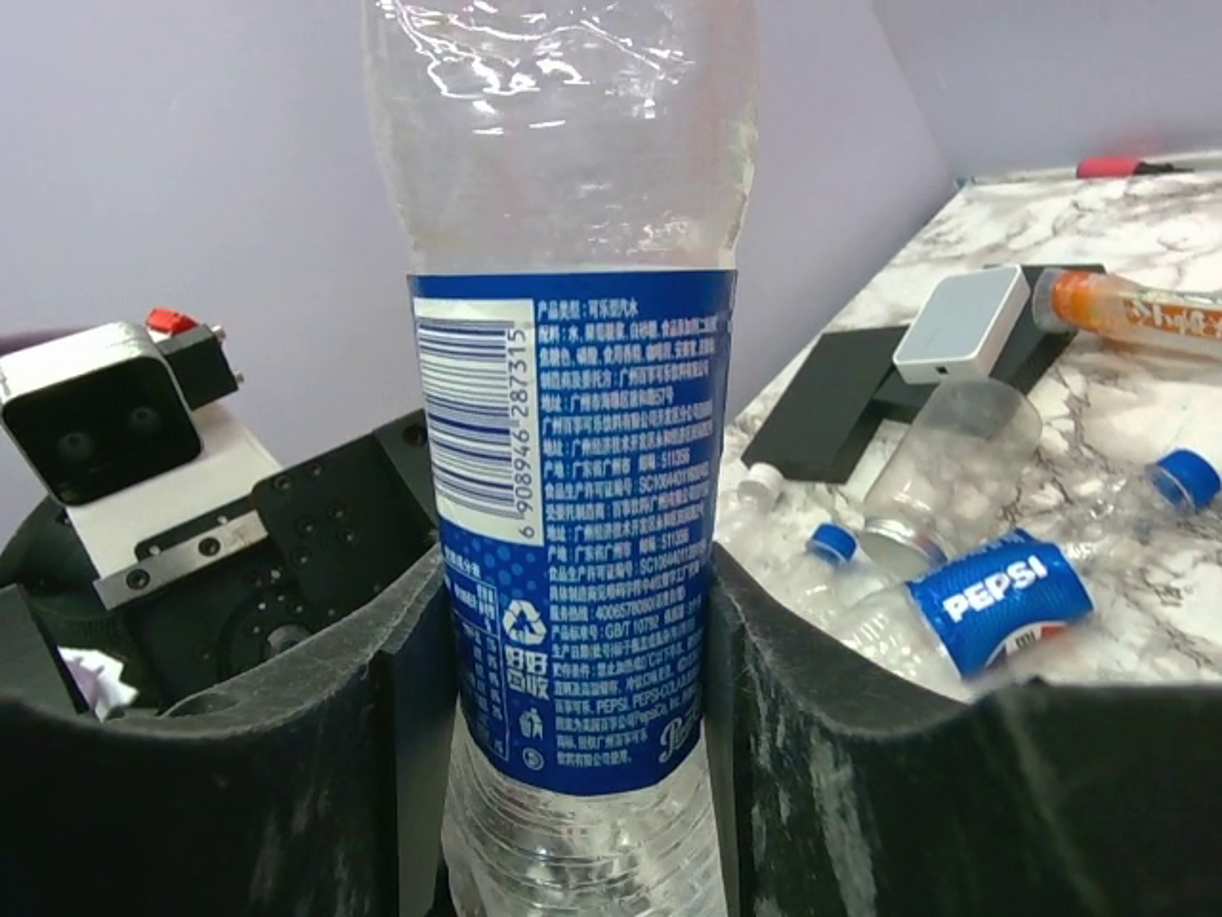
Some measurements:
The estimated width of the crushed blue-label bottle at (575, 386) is 4 cm.
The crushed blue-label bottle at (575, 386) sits 9 cm from the camera.
